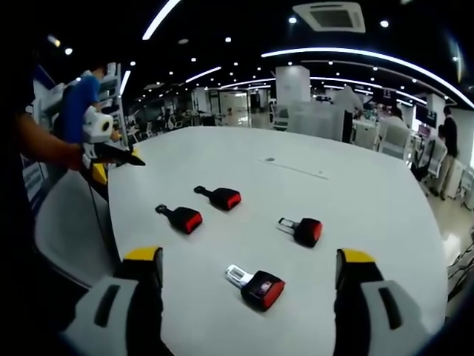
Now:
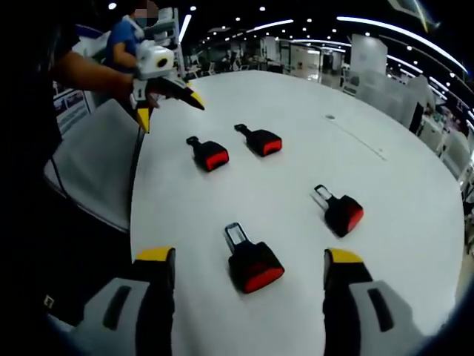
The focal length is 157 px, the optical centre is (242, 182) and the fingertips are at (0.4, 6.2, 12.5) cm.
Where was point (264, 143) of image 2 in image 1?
[227, 199]
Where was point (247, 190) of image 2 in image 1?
[227, 239]
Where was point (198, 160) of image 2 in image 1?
[176, 226]
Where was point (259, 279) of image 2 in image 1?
[270, 295]
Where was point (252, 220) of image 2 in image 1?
[241, 258]
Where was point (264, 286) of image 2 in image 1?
[275, 301]
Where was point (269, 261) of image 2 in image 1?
[271, 280]
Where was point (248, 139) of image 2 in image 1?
[211, 199]
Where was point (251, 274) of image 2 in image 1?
[263, 294]
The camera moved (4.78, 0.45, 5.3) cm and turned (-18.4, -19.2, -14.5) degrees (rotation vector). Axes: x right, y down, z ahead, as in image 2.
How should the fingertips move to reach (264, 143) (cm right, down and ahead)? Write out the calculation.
In image 1: (227, 199)
Lens distortion: small
Corrected for the turn = (227, 199) rotated by (18.4, 19.2, 14.5) degrees = (283, 150)
Disparity in x = 283 - 264 = 19 px
Pixels from centre = 283 - 242 = 41 px
Depth = (focal length * move right - pixels from centre * move ahead) / disparity = (157 * 4.78 - 41 * 5.3) / 19 = (750.46 - 217.3) / 19 = 533.16 / 19 = 28.1 cm
Right of the camera: about 4.1 cm
Down from the camera: about -7.1 cm
Offset = (right, down, depth) - fingertips = (4.1, -7.1, 28.1) - (0.4, 6.2, 12.5) = (3.7, -13.3, 15.6) cm
Between the fingers? no
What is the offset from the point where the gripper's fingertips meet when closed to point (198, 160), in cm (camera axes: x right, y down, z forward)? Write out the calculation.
In image 1: (176, 226)
Lens distortion: too large to triangulate
Estimated depth: about 29.5 cm
Right of the camera: about -8.5 cm
Down from the camera: about -4.2 cm
Offset = (right, down, depth) - fingertips = (-8.5, -4.2, 29.5) - (0.4, 6.2, 12.5) = (-8.9, -10.4, 17.0) cm
Between the fingers? no
